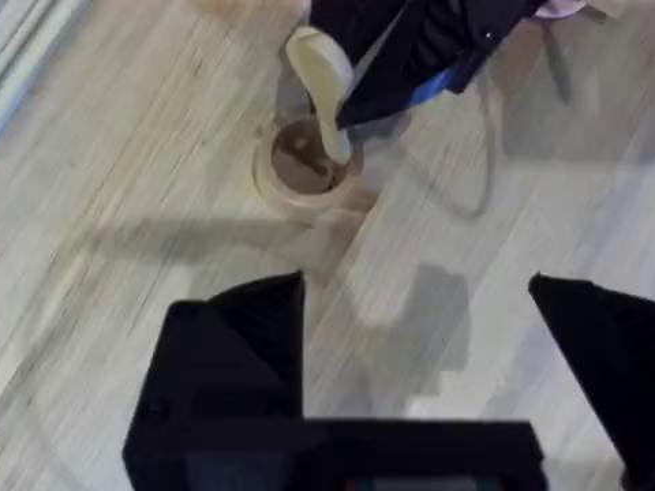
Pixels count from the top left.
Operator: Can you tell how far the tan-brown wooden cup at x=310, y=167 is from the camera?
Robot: roughly 31.3 centimeters
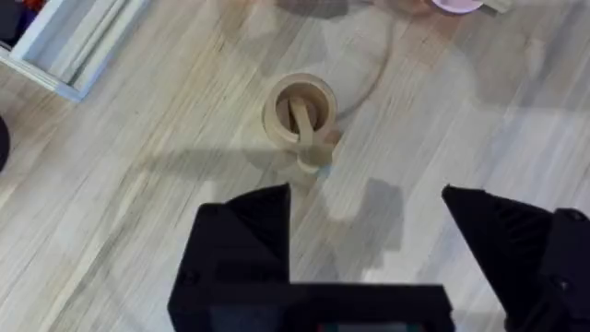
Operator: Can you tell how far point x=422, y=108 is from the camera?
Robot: roughly 34.7 centimeters
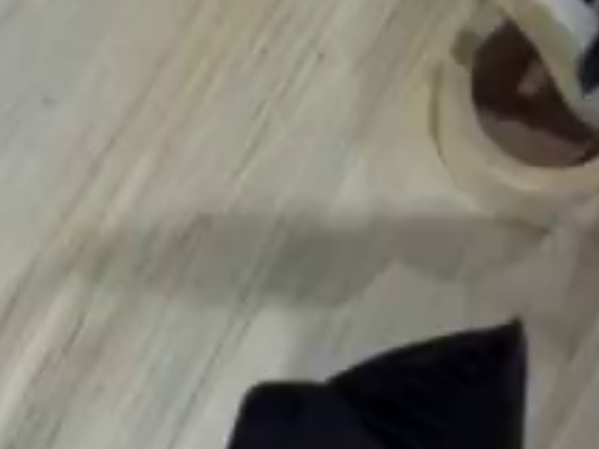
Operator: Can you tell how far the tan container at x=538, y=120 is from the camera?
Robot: roughly 29.7 centimeters
